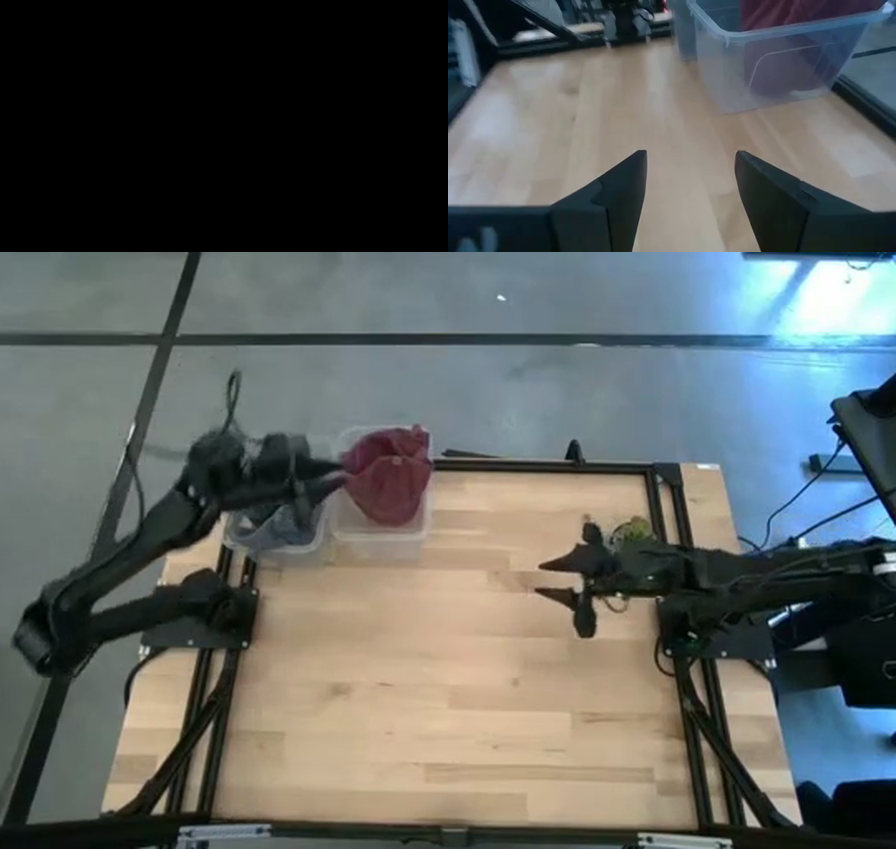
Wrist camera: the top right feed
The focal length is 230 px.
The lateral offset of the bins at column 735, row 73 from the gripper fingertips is 8.1 cm to the right.
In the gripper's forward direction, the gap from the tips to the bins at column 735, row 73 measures 24.1 cm.
